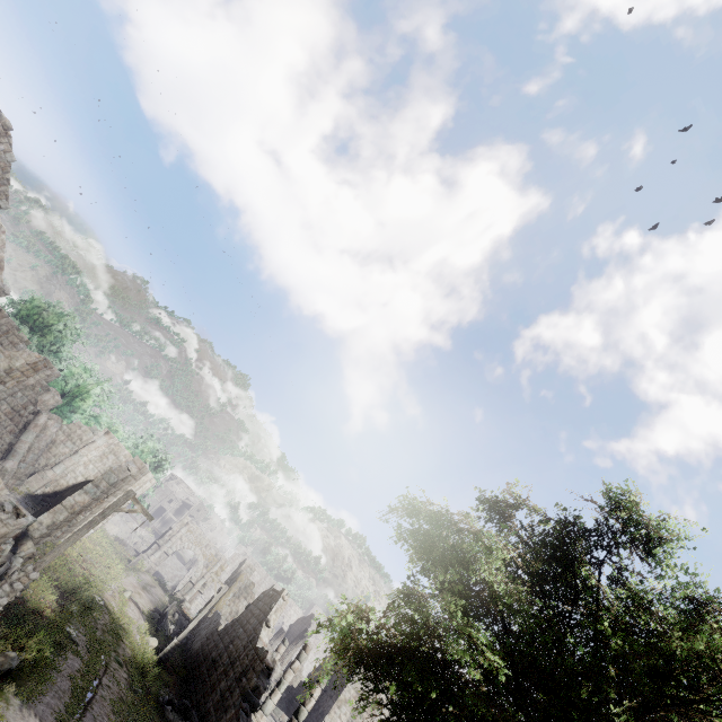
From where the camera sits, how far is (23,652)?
1124cm

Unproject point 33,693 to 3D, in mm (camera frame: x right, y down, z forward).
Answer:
(-9007, 9131, 9922)

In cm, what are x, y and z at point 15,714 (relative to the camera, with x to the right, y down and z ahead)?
(-858, 877, 895)

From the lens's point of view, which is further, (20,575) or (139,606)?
(139,606)

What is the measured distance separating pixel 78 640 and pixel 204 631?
15326mm

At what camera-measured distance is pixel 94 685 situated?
13016mm

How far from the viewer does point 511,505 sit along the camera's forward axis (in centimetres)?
1178

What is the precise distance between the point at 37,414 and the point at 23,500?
5.38 meters

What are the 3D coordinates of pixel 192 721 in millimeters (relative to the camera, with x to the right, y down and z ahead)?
(-7650, 16349, 16375)

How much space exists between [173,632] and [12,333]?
24.7m

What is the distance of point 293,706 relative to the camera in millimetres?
28859

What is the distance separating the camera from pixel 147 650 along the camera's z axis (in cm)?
2014

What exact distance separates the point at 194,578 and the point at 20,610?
105 ft

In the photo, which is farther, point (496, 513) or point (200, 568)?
point (200, 568)

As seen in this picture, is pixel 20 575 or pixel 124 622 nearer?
pixel 20 575

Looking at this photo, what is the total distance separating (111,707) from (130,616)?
11.1 m

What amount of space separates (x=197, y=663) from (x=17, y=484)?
16.1 m

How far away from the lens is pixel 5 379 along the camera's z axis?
43.4 ft

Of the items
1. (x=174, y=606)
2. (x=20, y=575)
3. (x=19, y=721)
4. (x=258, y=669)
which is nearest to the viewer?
(x=19, y=721)

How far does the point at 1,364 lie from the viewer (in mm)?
12961

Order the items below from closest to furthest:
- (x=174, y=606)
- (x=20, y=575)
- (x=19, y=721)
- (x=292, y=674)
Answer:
(x=19, y=721)
(x=20, y=575)
(x=292, y=674)
(x=174, y=606)

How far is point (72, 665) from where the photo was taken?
41.9 feet

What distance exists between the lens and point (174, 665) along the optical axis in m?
22.4
